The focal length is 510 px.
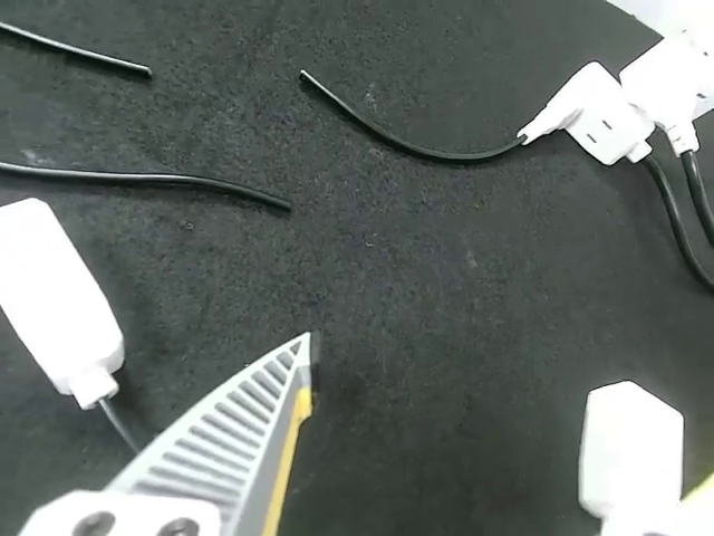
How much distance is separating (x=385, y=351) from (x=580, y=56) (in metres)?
0.252

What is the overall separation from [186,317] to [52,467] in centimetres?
5.5

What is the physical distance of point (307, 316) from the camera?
0.182 metres

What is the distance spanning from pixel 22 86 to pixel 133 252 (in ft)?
0.240

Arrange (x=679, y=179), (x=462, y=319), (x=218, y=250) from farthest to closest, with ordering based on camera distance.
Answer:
(x=679, y=179) → (x=462, y=319) → (x=218, y=250)

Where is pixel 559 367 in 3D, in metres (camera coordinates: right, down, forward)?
(0.091, 0.044, 0.215)

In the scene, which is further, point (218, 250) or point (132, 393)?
point (218, 250)

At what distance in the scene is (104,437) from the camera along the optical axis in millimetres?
145

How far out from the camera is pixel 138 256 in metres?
0.168

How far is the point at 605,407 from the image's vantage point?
0.615 feet

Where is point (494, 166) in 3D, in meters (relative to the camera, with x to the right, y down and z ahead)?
(0.074, -0.049, 0.251)

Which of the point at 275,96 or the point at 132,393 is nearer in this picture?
the point at 132,393

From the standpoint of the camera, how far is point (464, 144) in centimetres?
24.9

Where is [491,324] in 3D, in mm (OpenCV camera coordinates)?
(61, 25, 211)

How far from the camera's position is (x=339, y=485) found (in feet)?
0.533

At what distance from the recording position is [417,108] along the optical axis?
247mm

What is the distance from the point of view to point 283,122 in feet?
0.701

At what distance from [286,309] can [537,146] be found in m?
0.171

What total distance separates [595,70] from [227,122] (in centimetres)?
19.5

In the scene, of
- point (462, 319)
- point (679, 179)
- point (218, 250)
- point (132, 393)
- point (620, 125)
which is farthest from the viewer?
point (679, 179)

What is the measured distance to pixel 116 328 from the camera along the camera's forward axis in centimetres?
13.9

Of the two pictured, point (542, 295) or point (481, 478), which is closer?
point (481, 478)

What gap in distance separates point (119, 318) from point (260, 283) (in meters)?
0.047
